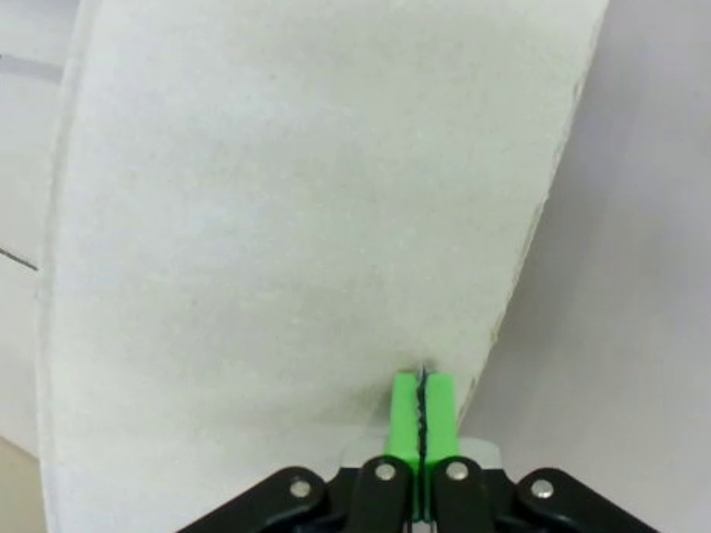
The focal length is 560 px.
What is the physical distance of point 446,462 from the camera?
4.12 inches

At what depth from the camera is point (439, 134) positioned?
4.77 inches

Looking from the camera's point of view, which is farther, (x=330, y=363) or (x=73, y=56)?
(x=330, y=363)

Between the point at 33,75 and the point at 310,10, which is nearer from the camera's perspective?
the point at 310,10

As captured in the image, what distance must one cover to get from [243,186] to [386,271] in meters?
0.039

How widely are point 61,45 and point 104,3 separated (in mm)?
138

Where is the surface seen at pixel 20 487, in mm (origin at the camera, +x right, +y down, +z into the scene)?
(-191, 125, 256)

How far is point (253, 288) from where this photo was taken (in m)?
0.124

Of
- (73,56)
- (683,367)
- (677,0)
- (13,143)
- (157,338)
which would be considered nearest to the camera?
(73,56)

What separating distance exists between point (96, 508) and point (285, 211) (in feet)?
0.371

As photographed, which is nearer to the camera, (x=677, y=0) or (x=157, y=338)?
(x=157, y=338)

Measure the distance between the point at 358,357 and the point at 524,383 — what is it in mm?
113

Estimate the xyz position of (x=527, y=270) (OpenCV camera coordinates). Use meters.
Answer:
(0.066, 0.002, 0.205)

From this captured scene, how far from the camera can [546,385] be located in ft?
0.707

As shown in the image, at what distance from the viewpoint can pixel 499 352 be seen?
0.215m

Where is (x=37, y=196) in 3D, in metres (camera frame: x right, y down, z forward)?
(-0.151, -0.032, 0.231)

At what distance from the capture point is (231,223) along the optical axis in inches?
4.68

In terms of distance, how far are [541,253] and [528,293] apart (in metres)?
0.017

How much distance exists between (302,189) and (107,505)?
11.5 cm

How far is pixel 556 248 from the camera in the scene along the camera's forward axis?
0.656 feet

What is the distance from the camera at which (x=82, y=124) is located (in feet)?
0.362

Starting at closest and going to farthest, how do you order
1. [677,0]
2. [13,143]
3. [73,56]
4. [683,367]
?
[73,56], [677,0], [683,367], [13,143]

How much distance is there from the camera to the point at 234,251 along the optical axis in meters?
0.121
